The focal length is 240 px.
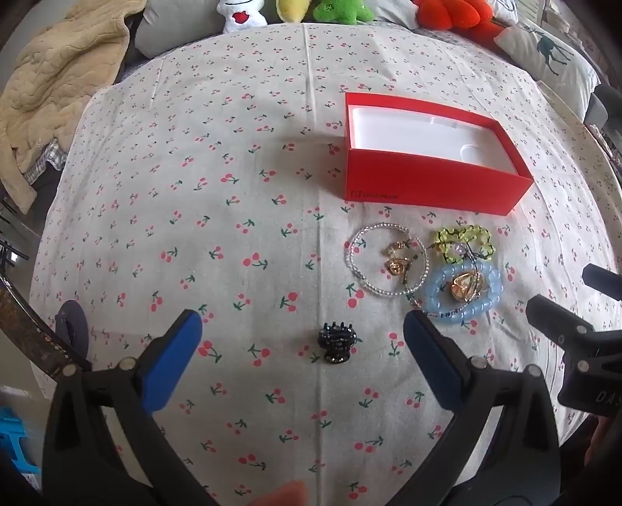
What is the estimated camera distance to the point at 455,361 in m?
0.06

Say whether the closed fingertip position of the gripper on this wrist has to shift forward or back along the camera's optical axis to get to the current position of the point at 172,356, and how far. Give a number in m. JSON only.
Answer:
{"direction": "back", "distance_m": 0.057}

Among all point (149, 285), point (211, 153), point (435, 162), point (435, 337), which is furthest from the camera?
point (211, 153)

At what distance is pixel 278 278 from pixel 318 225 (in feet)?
0.17

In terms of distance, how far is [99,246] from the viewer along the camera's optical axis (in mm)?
197

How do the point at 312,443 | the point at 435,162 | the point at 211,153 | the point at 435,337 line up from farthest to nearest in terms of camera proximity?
the point at 211,153
the point at 435,162
the point at 312,443
the point at 435,337

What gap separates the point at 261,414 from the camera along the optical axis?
0.12 meters

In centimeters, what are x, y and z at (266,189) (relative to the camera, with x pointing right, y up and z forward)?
(-2.9, 4.7, 19.9)

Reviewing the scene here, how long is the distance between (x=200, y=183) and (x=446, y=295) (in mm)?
232

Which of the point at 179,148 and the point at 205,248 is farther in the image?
the point at 179,148

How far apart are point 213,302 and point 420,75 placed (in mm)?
429

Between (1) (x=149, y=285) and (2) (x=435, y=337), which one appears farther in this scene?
(1) (x=149, y=285)

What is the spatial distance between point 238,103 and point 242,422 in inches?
13.08

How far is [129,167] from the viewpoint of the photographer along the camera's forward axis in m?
0.24

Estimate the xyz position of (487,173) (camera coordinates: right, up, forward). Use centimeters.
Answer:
(14.6, 5.6, 13.8)

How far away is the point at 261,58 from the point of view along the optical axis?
1.008 feet

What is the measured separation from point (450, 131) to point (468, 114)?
3.5cm

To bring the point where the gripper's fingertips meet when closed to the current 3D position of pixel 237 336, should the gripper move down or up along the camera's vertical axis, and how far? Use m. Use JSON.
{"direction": "down", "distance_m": 0.027}

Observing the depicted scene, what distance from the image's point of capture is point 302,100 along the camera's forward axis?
0.25 meters

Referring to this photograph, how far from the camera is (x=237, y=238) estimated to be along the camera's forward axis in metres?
0.18

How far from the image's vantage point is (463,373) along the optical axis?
5.6cm

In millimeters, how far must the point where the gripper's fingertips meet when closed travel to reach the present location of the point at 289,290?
34

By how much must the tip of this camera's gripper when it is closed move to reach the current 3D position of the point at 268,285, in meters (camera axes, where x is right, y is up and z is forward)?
(-0.022, 0.007, 0.036)

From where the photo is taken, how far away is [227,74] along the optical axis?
12.08 inches

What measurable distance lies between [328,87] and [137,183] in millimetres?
266

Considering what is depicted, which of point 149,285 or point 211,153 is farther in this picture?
point 211,153

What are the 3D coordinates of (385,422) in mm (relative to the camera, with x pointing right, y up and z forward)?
(54, -112, 113)
